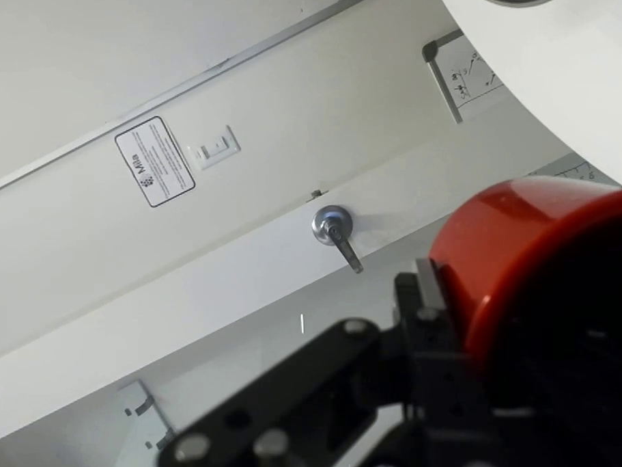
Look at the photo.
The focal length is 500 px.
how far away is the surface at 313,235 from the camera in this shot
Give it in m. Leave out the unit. 1.2
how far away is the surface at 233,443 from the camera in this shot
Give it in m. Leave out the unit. 0.1
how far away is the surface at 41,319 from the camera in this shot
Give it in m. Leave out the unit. 1.5
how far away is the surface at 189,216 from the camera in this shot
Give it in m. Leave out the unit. 1.4
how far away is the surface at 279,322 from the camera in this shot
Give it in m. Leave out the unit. 1.5
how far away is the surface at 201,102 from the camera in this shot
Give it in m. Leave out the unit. 1.4
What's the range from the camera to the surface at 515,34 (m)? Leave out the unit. 0.5
